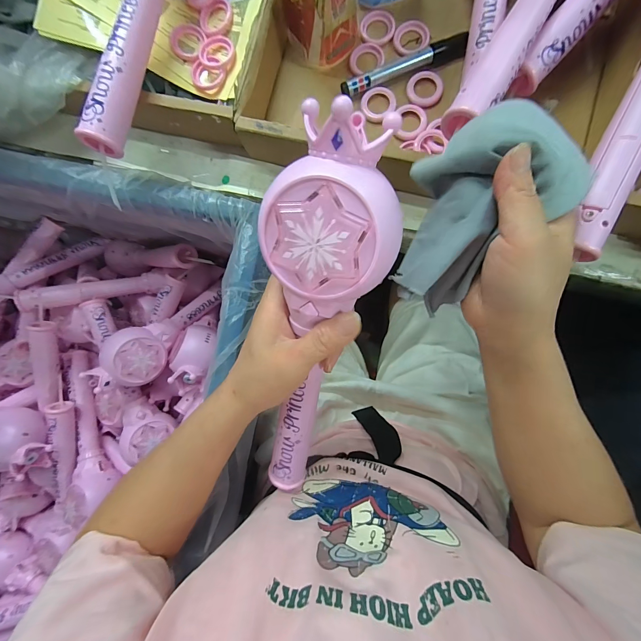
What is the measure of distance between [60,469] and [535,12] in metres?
0.805

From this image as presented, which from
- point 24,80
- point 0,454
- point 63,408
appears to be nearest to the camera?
point 24,80

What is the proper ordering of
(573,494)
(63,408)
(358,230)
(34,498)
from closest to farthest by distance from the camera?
(358,230), (573,494), (63,408), (34,498)

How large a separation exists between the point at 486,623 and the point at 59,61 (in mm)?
567

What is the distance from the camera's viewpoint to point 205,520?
318 mm

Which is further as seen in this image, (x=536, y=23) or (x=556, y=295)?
(x=536, y=23)

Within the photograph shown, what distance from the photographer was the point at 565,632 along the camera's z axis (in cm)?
17.0

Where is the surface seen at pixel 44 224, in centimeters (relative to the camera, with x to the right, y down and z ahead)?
(-49.3, -17.1, 54.7)

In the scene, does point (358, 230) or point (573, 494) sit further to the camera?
point (573, 494)

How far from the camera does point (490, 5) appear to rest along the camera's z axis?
284mm

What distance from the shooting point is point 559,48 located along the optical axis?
10.63 inches

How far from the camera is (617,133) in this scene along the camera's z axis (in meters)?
0.230

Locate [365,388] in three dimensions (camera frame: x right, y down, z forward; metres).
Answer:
(0.065, 0.099, 0.442)

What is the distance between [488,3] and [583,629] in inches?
18.95

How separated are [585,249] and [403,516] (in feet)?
0.828

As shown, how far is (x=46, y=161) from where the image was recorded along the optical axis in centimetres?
32.0

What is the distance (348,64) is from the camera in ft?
1.101

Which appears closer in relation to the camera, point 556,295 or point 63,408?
point 556,295

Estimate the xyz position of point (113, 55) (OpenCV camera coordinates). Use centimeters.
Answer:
(-18.1, -23.3, 26.9)

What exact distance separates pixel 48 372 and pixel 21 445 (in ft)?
0.351

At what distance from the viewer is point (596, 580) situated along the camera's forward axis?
195 mm

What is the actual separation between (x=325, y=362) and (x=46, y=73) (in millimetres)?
388

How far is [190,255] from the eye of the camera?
1.494 feet
